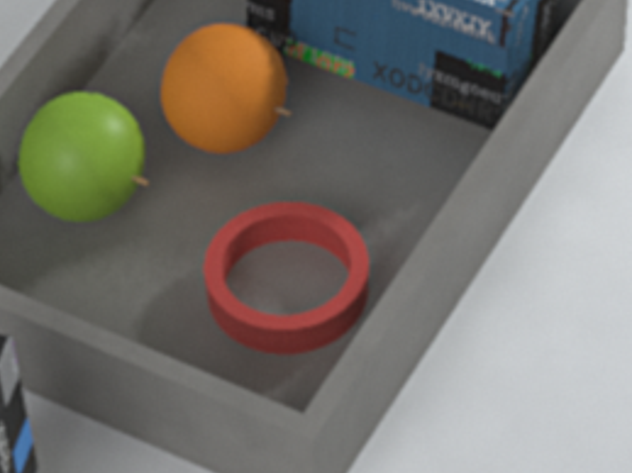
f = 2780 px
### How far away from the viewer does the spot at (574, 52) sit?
1.67 metres.

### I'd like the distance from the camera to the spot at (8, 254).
1.67 metres.

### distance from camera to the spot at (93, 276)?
1.66 metres.

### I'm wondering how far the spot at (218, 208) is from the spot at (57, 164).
0.11 metres.

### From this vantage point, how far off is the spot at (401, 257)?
1.66 metres.

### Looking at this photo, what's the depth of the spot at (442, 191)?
1.69 metres.

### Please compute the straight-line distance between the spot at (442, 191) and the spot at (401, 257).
0.06 metres.

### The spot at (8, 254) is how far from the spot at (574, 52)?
0.36 metres.

